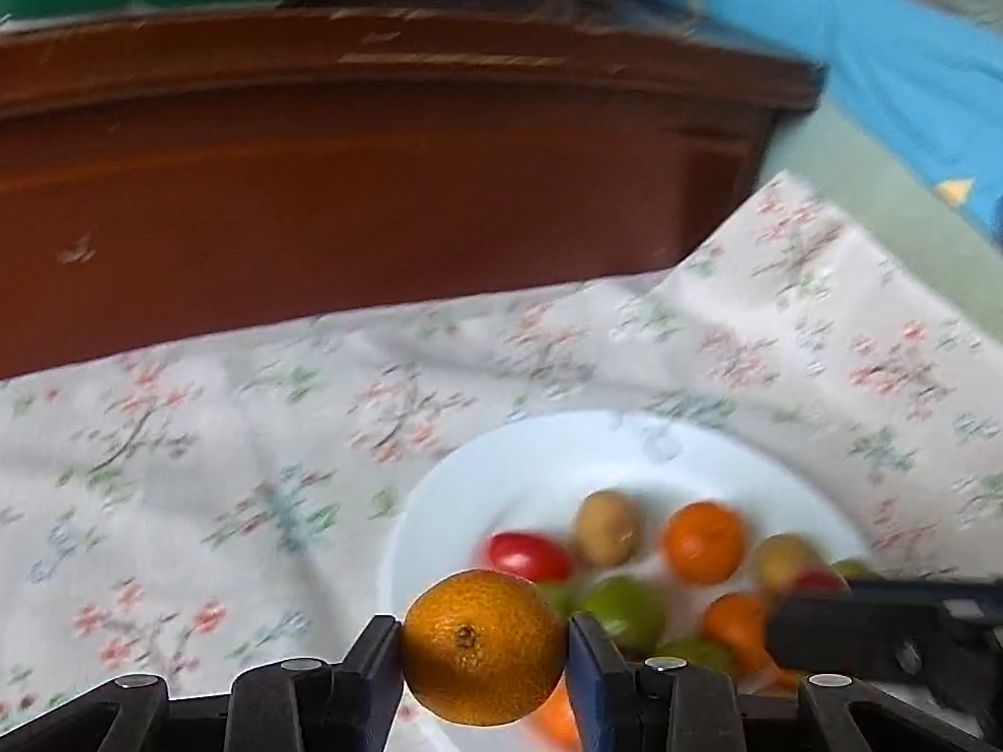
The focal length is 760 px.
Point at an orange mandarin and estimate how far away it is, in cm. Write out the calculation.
Position in the image: (482, 646)
Opposite edges: (472, 726), (494, 570)
Span in the image = sqrt((494 - 472)**2 + (726 - 570)**2) = 158 px
Physical span ~ 3.1 cm
Depth = focal length * physical span / span in the image = 760 * 3.1 / 158 = 14.9 cm
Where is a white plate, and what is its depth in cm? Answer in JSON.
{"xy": [477, 480], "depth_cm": 29.7}
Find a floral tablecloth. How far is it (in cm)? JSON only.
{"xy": [81, 519], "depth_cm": 26.4}
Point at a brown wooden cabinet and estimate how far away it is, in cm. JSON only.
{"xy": [326, 196], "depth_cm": 31.8}
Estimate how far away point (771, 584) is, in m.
0.27
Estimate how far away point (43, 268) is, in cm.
27.4
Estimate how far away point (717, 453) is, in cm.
33.1
